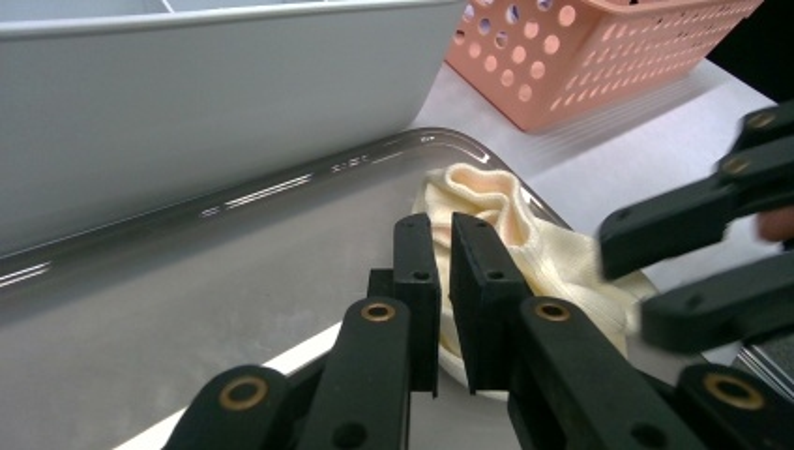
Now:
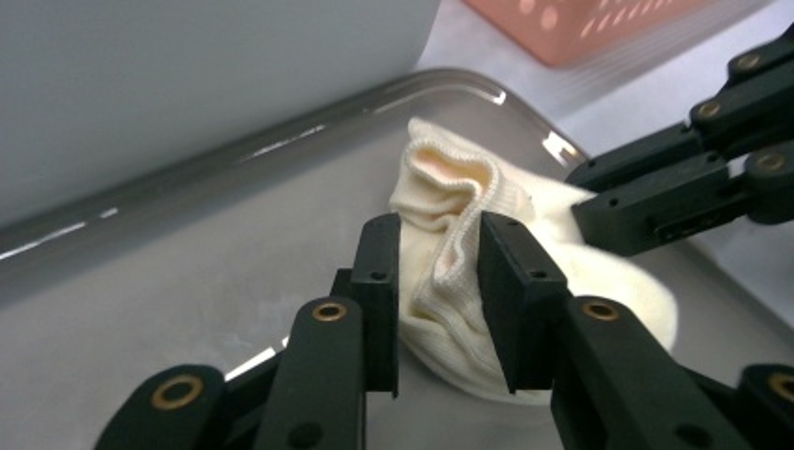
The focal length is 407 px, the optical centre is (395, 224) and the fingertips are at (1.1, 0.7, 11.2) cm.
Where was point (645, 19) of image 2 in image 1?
[603, 98]
